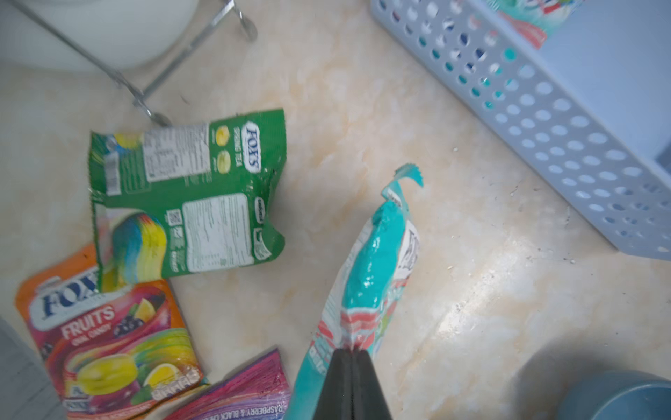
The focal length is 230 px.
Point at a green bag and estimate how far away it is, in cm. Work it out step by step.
Position in the image: (189, 196)
Edge pixels: (91, 212), (275, 190)
Span in pixels = √((275 - 91)² + (212 - 190)²) = 185 px
Real span ≈ 15.7 cm
Depth = focal length · real span / span in pixels = 230 · 15.7 / 185 = 19.5 cm
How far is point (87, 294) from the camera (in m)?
0.204
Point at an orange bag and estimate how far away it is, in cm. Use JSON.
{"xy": [109, 337], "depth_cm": 20.1}
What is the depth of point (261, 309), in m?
0.222
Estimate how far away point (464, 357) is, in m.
0.215
